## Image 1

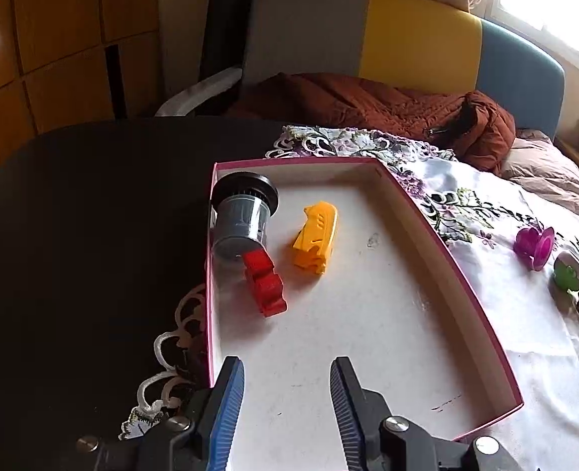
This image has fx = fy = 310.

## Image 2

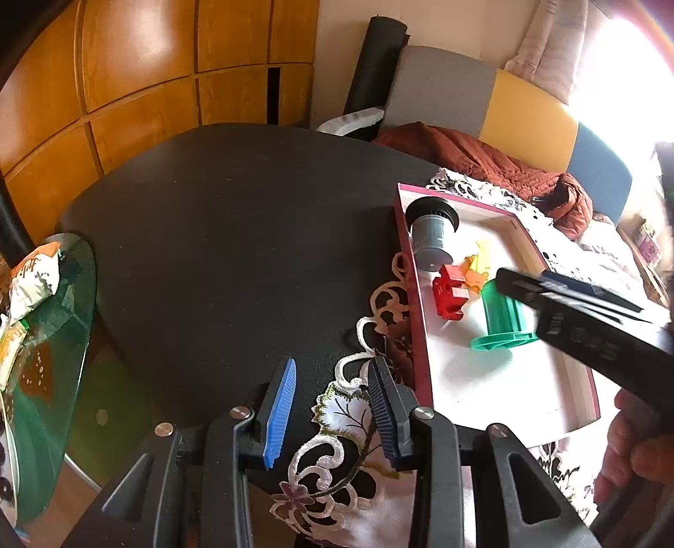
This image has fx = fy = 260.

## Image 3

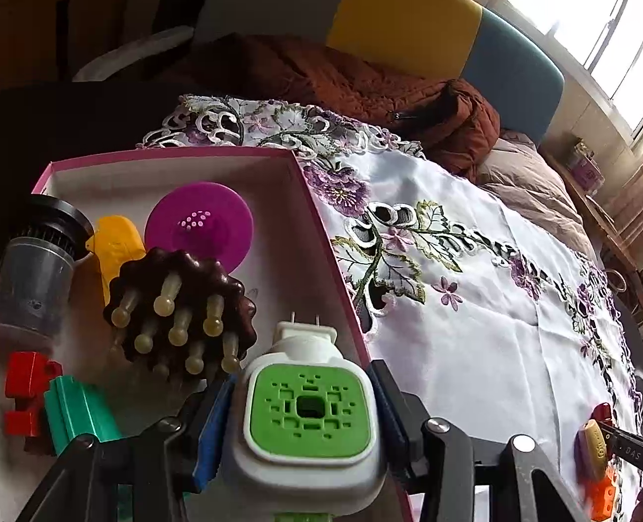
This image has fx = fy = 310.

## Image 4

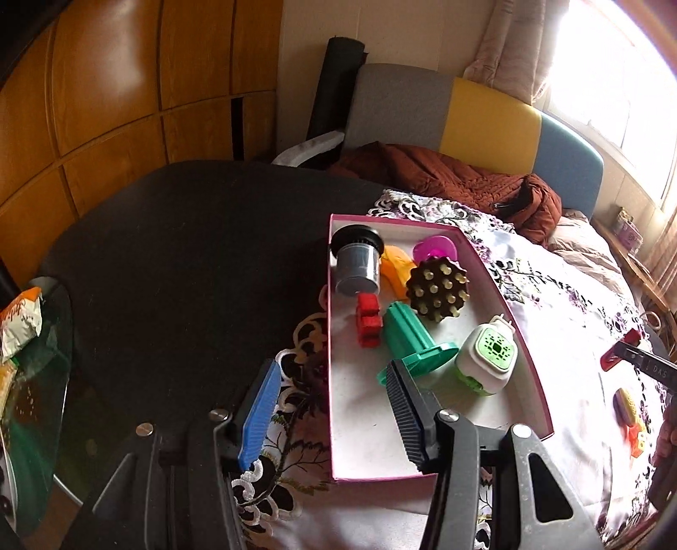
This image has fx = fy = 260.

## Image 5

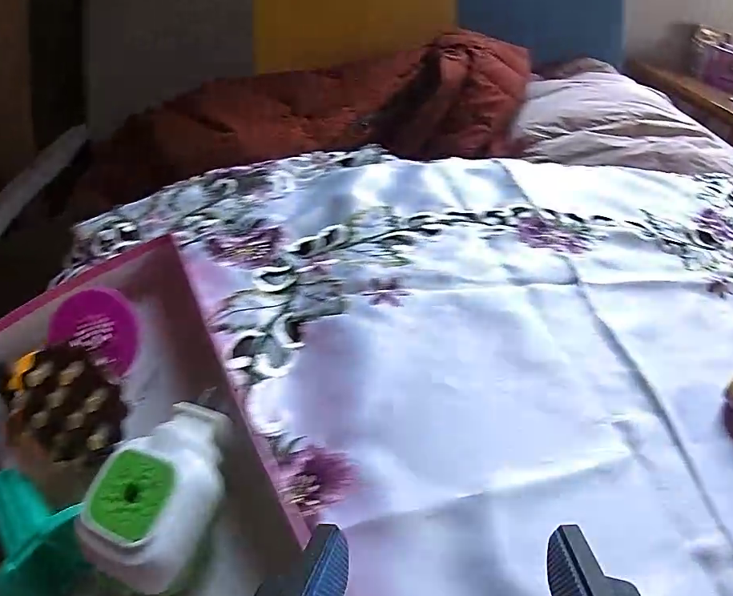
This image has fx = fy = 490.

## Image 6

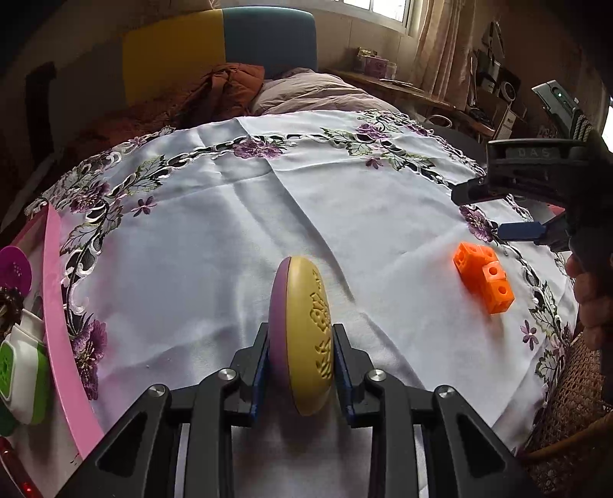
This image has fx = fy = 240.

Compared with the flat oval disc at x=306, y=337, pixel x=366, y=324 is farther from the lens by 48 millimeters.
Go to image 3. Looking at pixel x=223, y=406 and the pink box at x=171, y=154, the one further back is the pink box at x=171, y=154.
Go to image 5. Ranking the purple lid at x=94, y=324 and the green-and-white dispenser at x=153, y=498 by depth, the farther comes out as the purple lid.
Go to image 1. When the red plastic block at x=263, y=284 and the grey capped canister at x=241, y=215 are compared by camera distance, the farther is the grey capped canister.
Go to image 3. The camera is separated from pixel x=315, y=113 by 308 millimeters.
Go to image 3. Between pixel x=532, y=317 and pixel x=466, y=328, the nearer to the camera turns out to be pixel x=466, y=328.
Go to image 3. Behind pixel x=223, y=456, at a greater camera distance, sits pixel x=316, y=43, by 560 millimeters.
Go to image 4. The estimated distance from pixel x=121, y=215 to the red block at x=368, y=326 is 531 millimeters.
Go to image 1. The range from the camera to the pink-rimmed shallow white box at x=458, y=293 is 219 millimeters.
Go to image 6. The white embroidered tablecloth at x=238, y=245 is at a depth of 168 millimeters.
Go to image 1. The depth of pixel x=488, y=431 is 151 millimeters.
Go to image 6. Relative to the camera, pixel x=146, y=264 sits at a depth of 150 millimeters.
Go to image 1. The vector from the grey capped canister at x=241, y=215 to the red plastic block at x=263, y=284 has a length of 62 millimeters.
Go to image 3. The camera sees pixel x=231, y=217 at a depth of 149 millimeters.
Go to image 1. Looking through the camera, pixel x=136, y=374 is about 177 millimeters away.
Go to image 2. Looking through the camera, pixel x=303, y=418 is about 154 millimeters away.
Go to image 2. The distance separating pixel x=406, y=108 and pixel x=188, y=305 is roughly 1026 millimeters.
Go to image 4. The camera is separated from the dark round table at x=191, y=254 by 309 millimeters.
